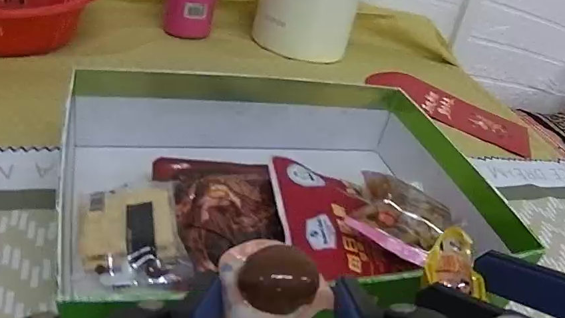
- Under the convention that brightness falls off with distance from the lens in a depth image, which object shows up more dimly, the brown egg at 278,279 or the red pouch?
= the red pouch
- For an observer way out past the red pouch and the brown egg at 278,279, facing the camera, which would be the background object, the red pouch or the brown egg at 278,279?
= the brown egg
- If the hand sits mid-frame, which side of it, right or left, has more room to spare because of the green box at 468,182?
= left
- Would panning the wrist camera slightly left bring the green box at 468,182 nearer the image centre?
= no
